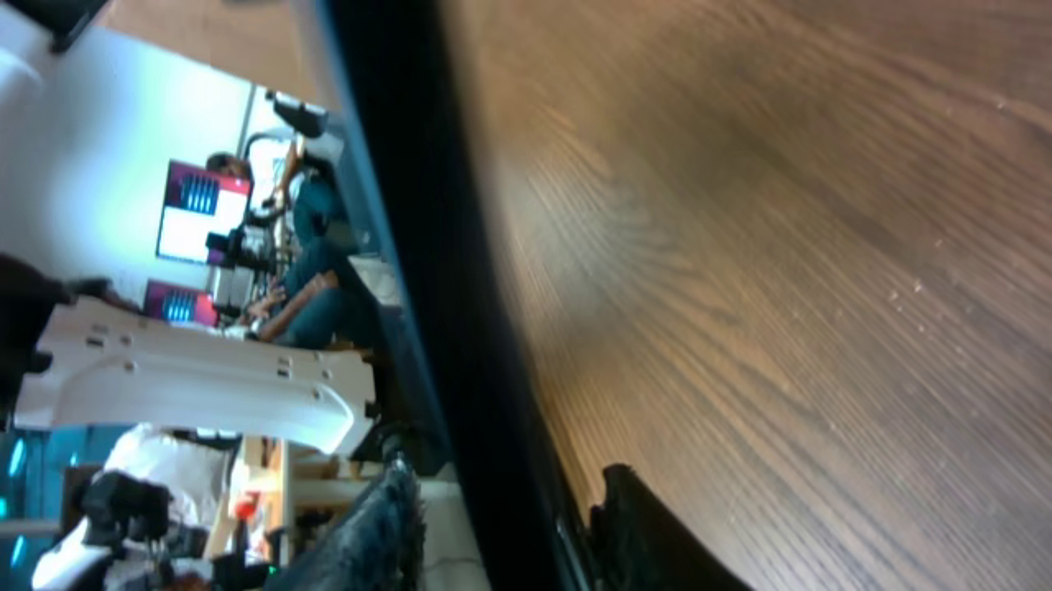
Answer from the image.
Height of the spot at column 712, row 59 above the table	0.0 in.
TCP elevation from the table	9.2 in.
